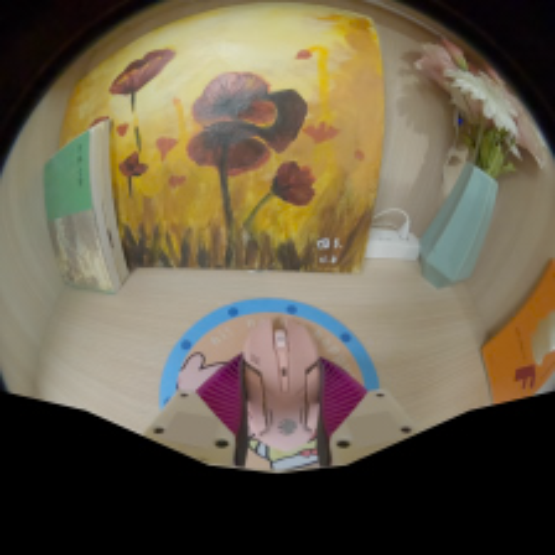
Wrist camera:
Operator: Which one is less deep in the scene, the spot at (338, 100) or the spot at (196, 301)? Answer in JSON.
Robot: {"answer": "spot at (338, 100)"}
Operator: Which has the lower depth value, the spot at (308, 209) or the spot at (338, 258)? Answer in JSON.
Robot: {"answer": "spot at (308, 209)"}
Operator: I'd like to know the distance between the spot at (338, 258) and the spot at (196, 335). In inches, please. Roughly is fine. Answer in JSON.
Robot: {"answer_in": 7}
